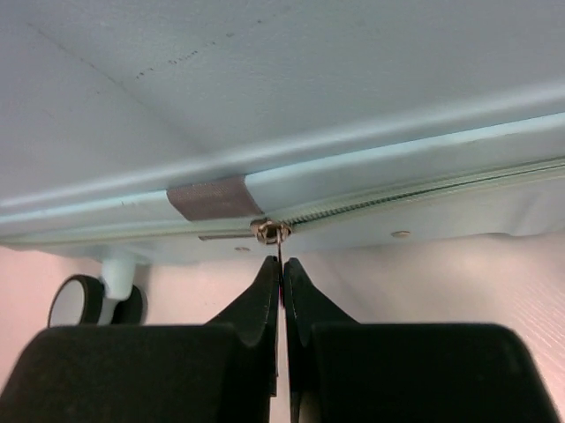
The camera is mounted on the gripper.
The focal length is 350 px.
Q: Farther one, the surface at 293,136 or the surface at 165,362?
A: Of the surface at 293,136 and the surface at 165,362, the more remote from the camera is the surface at 293,136.
Q: The surface at 365,81 is how far from the camera? (Unit: cm)
A: Along the camera's viewing axis, the surface at 365,81 is 6.8 cm out.
Q: I want to know how far the surface at 129,127 is from the camera. (Unit: cm)
A: The z-distance from the camera to the surface at 129,127 is 8.3 cm.
Q: I want to know how far the surface at 38,64 is from the camera. (Unit: cm)
A: The camera sees the surface at 38,64 at a depth of 6.6 cm.
Q: What's the distance from my viewpoint to the surface at 233,88? (Unit: cm)
A: From where the picture was taken, the surface at 233,88 is about 7.0 cm away.
Q: How much distance separates the camera from the surface at 169,67? (Unit: cm)
A: The z-distance from the camera to the surface at 169,67 is 6.5 cm.
Q: What is the distance between the surface at 165,362 and the surface at 293,136, measured point to point? (Unit: cm)
A: The surface at 165,362 and the surface at 293,136 are 6.2 cm apart.
